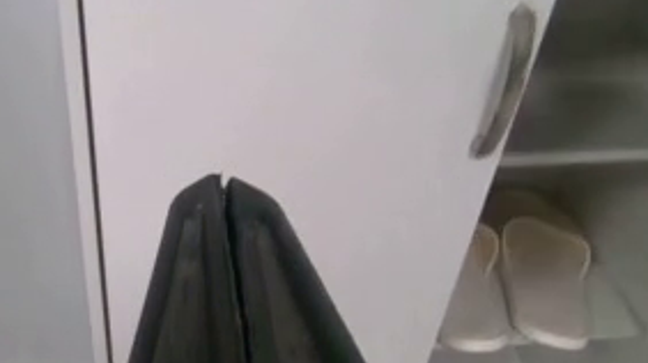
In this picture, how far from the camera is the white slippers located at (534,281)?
Approx. 28.5 inches.
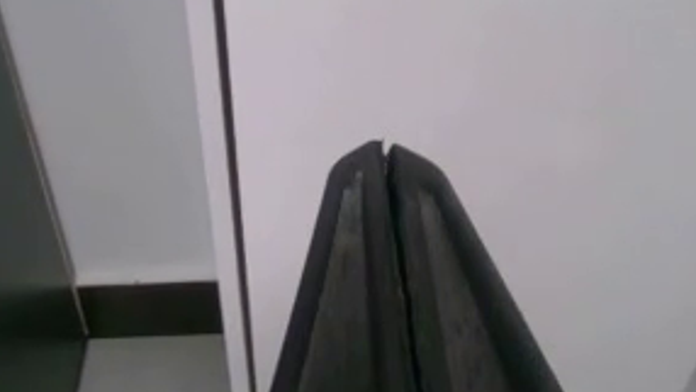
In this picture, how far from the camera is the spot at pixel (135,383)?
Approx. 27.7 inches.
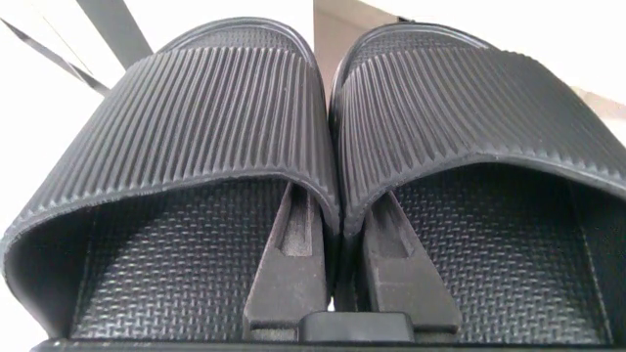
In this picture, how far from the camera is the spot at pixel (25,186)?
Approx. 40.4 inches.
